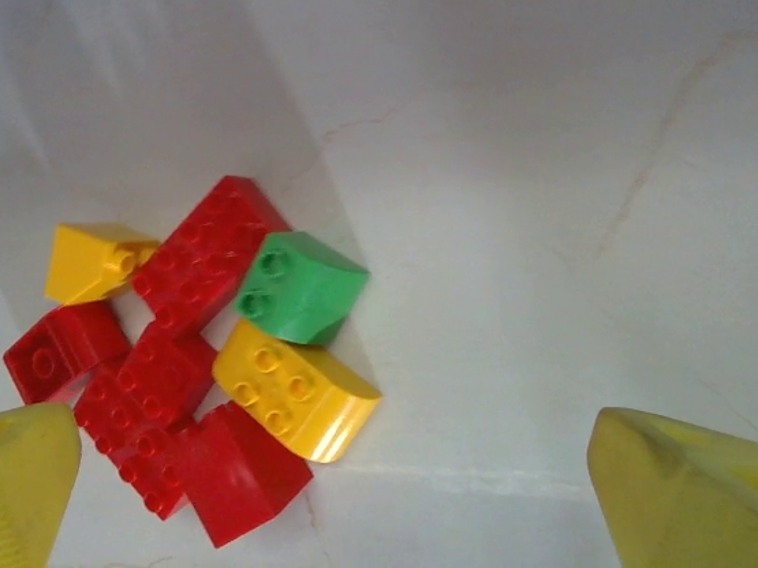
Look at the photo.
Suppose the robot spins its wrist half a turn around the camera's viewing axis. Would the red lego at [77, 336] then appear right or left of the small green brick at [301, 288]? right
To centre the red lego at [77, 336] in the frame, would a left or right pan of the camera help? left
